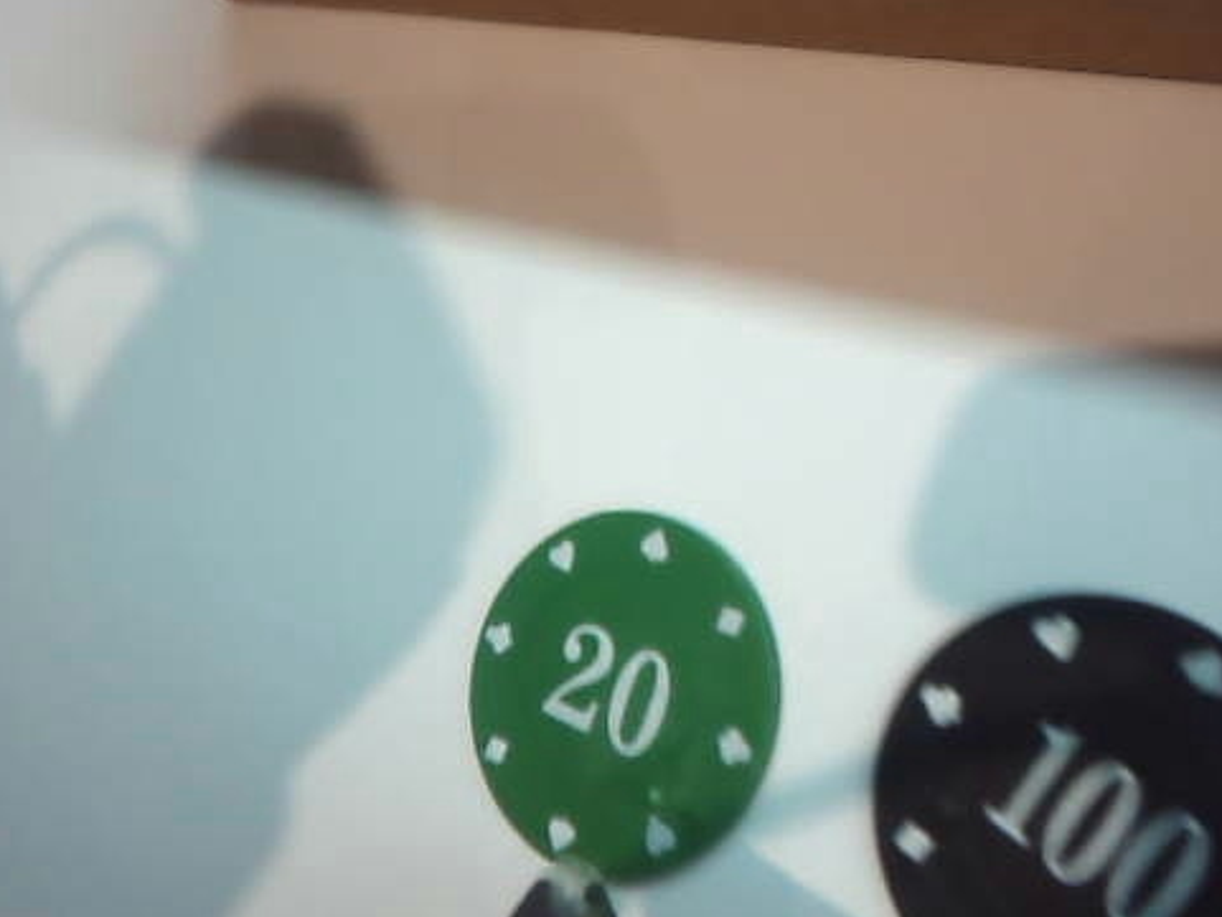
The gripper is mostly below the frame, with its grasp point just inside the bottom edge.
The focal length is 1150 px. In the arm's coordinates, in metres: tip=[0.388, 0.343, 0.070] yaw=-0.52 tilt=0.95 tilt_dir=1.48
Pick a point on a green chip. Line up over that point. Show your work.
Green chip: at (623, 682)
Where the gripper would land: (704, 868)
Offset right in the image: about -0.009 m
Offset up in the image: about 0.018 m
Image right, in the arm's axes = (cos(yaw), sin(yaw)) = (cos(-0.52), sin(-0.52)) = (0.868, -0.497)
Image up, in the arm's axes = (-sin(yaw), cos(yaw)) = (0.497, 0.868)
Move = offset right * image right + offset up * image up = -0.009 * (0.868, -0.497) + 0.018 * (0.497, 0.868) = (0.001, 0.020) m
Target = tip + move = (0.388, 0.343) + (0.001, 0.020) = (0.389, 0.363) m
Distance to move = sqrt(0.001^2 + 0.020^2) = 0.02002 m
Lined up to begin with (within 0.02 m)? 0.02002 >= 0.02, so no
